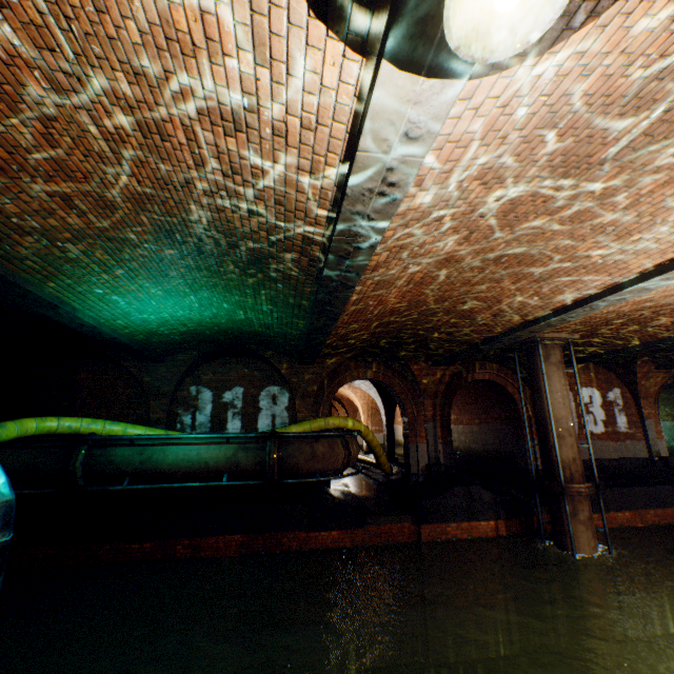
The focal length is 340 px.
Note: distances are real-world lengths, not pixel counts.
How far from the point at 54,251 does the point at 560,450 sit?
1218 centimetres

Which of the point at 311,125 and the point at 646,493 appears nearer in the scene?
the point at 311,125

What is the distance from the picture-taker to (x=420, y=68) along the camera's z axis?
2.06 meters

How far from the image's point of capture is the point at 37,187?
3619 millimetres

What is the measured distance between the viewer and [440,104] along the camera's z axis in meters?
2.29

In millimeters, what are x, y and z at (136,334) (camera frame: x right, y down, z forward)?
(-5074, -67, 8523)

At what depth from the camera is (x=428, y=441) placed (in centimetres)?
1299

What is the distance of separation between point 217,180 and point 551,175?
357 centimetres

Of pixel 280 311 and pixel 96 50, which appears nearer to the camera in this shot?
pixel 96 50

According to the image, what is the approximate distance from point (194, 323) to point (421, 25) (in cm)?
805

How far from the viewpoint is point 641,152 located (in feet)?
11.0

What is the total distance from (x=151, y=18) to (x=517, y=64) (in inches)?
95.4

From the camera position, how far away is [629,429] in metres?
14.7

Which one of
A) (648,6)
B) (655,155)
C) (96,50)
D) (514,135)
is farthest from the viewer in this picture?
(655,155)

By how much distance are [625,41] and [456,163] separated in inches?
49.7

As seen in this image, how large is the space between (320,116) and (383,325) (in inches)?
264

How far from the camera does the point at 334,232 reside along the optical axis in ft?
12.5

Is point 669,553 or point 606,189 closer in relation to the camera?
point 606,189

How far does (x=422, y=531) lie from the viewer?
1019 cm

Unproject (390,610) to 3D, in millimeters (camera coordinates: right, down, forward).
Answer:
(1529, 7856, 9688)

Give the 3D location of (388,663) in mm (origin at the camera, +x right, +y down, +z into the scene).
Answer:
(1417, 9074, 9352)

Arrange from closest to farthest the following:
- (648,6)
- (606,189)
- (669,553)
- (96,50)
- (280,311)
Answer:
(648,6) → (96,50) → (606,189) → (280,311) → (669,553)

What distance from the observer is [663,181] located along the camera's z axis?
12.2 ft
